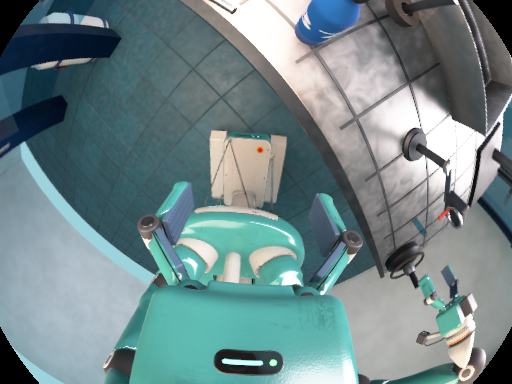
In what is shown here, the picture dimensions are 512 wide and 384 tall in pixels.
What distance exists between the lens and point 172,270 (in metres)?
0.069

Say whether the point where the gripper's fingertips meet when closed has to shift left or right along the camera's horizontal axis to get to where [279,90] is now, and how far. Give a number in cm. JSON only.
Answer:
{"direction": "right", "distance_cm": 4.9}

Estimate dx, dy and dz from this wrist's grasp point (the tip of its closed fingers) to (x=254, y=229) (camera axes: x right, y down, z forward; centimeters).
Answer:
(-0.2, 10.4, 37.0)

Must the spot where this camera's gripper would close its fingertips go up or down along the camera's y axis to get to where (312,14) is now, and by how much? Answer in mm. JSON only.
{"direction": "up", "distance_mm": 249}

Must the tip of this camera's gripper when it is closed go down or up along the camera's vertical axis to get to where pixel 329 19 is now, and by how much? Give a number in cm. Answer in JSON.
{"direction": "up", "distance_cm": 22.4}

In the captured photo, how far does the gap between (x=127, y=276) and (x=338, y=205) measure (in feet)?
12.877

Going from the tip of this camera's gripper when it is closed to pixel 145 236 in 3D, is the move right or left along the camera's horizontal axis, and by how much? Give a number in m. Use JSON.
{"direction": "left", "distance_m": 0.060}

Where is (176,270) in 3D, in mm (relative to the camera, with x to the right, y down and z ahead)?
(-37, 37, 70)

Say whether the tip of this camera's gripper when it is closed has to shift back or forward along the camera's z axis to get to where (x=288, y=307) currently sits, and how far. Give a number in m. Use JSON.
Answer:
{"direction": "back", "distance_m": 0.089}

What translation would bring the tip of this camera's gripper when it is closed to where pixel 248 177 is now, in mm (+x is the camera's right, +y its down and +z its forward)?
(-48, -103, 1025)

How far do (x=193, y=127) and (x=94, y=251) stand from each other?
3352 millimetres

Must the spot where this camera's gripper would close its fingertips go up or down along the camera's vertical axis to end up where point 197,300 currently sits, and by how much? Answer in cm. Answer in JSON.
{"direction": "down", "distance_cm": 2.8}

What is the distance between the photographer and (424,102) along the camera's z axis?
11.03 inches

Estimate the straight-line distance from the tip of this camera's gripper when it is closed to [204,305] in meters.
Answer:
0.097

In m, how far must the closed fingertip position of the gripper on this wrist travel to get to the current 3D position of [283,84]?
0.279

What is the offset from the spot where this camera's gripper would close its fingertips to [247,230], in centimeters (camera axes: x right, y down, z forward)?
(-2.3, 10.8, 37.0)

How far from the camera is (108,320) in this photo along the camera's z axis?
1699mm

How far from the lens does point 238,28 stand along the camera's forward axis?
0.240m

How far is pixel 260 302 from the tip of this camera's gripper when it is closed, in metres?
0.093

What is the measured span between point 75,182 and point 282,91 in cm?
275.2
